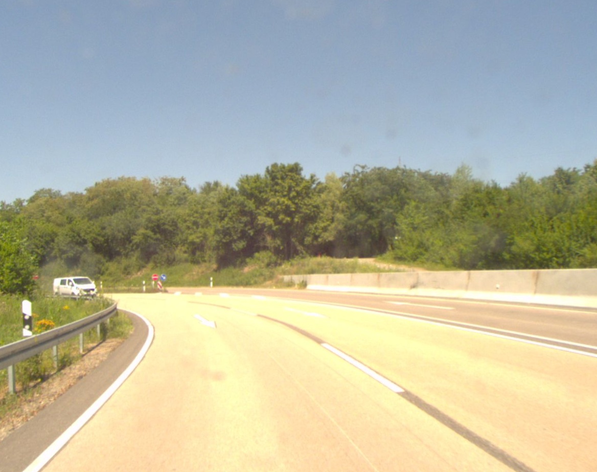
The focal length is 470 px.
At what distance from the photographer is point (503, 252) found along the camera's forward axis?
37788mm

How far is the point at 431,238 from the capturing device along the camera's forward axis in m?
50.3

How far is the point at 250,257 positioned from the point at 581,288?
46.8 m

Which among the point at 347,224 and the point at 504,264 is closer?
the point at 504,264

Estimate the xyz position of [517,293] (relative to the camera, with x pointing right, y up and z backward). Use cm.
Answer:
(737, -205, -1694)

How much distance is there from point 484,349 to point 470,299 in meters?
10.5

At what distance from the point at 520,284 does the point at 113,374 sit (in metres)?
14.1

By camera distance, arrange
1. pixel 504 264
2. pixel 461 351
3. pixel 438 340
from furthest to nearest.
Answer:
pixel 504 264
pixel 438 340
pixel 461 351

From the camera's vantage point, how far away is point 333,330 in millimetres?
12594

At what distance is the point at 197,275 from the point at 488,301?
49104mm

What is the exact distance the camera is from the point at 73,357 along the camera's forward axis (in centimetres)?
986

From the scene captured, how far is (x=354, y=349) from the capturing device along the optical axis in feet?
31.4

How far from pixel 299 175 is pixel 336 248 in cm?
2130

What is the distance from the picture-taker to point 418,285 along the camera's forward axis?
2279 centimetres

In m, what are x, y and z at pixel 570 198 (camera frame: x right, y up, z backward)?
(22.37, 2.92, -42.67)

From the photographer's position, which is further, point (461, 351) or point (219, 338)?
point (219, 338)

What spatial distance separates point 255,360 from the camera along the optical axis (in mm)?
8755

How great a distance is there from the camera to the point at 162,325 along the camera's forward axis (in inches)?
607

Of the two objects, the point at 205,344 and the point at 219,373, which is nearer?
the point at 219,373

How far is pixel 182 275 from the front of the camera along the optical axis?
63.2m

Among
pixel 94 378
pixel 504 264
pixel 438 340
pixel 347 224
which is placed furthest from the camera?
pixel 347 224

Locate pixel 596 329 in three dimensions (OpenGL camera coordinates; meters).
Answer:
(6.54, -2.13, -11.13)

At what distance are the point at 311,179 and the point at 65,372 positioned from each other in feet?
149
